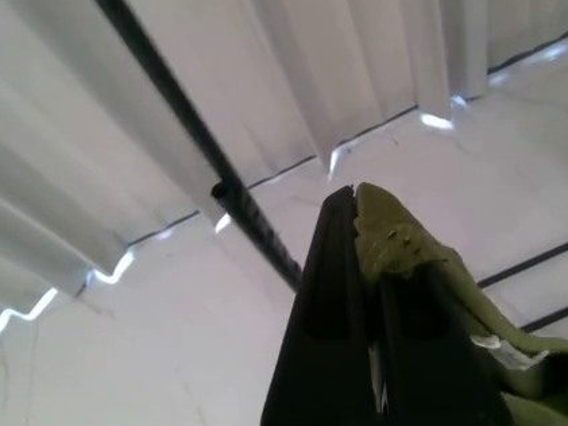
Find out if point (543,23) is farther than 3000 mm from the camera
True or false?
false

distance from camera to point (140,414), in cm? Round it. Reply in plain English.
From where the picture was taken, point (140,414) is about 120 cm away.

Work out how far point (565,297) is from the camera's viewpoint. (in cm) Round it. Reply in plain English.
From the viewpoint of this photo, point (565,297) is 97 cm away.

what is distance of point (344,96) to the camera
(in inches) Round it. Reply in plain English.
The distance from the camera to point (344,96) is 53 in.

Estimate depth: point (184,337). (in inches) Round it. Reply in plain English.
The z-distance from the camera to point (184,337) is 50 in.

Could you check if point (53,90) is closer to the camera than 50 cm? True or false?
false

